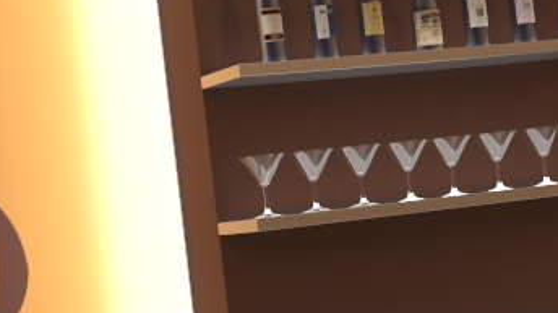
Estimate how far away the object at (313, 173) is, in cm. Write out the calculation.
Edge pixels: (300, 150), (319, 209)
Real span: about 17.5 cm
Span in the image = sqrt((319 - 300)^2 + (209 - 150)^2) = 62 px
Focal length: about 1440 px
Depth = focal length * real span / span in the image = 1440 * 17.5 / 62 = 406.5 cm
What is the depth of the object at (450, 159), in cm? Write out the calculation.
Edge pixels: (451, 136), (457, 192)
Real span: about 16.5 cm
Span in the image = sqrt((457 - 451)^2 + (192 - 136)^2) = 56 px
Depth = focal length * real span / span in the image = 1440 * 16.5 / 56 = 424.3 cm
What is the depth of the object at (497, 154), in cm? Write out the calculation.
Edge pixels: (497, 132), (503, 188)
Real span: about 17.0 cm
Span in the image = sqrt((503 - 497)^2 + (188 - 132)^2) = 56 px
Depth = focal length * real span / span in the image = 1440 * 17.0 / 56 = 437.1 cm
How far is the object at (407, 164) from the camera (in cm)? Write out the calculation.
Edge pixels: (407, 141), (407, 185)
Real span: about 12.7 cm
Span in the image = 185 - 141 = 44 px
Depth = focal length * real span / span in the image = 1440 * 12.7 / 44 = 415.6 cm
